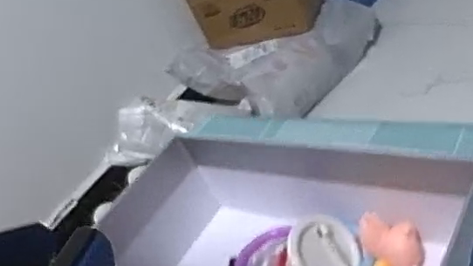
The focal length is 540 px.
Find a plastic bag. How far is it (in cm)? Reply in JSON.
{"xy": [286, 77], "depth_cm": 109.0}
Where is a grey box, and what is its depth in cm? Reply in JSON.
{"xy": [174, 230], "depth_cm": 30.4}
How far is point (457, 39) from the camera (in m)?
1.163
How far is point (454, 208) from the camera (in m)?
0.226
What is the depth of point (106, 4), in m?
1.114
